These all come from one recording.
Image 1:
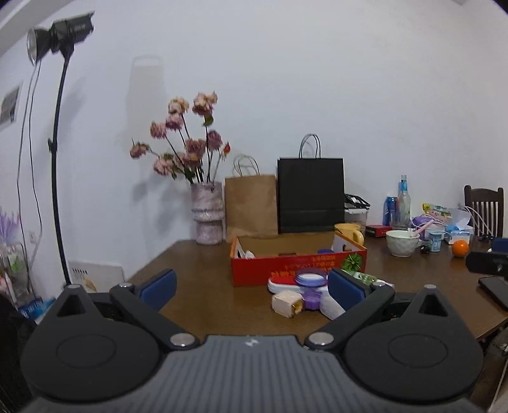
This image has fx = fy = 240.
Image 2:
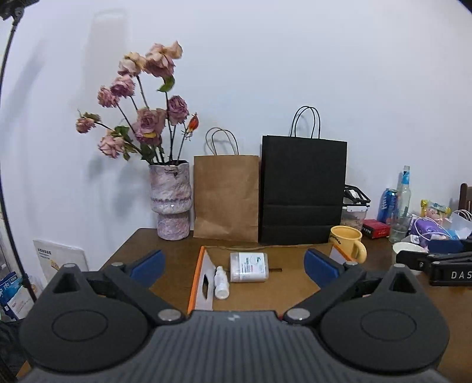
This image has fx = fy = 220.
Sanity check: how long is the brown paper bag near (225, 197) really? 35.3 cm
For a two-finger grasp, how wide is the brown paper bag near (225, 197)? 20.8 cm
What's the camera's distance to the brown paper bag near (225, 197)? 68.5 cm
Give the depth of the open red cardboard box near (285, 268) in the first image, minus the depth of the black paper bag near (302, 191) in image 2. -10.3 cm
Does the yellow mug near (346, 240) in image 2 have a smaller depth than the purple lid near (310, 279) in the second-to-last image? nope
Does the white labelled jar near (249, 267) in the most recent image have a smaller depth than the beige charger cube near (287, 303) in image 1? nope
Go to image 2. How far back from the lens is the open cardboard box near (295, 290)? 44.5 cm
